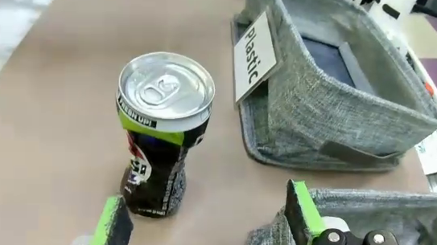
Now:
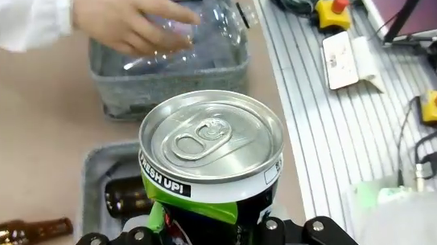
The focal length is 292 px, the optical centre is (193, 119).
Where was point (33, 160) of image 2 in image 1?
[108, 197]
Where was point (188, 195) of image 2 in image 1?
moved
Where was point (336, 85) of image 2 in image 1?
[427, 170]
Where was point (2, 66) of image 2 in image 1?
[59, 36]
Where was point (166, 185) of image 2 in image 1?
moved
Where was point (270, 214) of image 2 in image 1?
on the gripper
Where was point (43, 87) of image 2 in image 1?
hidden
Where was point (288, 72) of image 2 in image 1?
hidden
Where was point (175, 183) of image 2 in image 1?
moved
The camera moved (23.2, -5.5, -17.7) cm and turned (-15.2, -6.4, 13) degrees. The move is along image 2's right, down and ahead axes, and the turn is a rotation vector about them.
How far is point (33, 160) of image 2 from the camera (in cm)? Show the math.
In image 1: (108, 197)
Lens distortion: too large to triangulate
Depth by eye ≈ 43.6 cm
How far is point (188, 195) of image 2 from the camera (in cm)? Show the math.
In image 1: it moved, so can't triangulate
Depth by eye ≈ 10.0 cm
